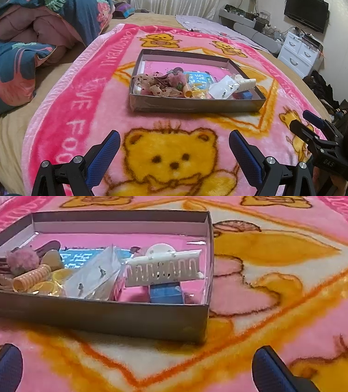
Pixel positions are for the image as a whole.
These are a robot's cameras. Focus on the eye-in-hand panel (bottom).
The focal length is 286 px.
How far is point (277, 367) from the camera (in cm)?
8.8
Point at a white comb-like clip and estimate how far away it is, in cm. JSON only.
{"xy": [166, 268], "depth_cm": 25.6}
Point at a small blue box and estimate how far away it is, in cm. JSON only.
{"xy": [166, 294], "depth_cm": 25.0}
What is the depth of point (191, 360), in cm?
21.5
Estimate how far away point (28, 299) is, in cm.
24.7
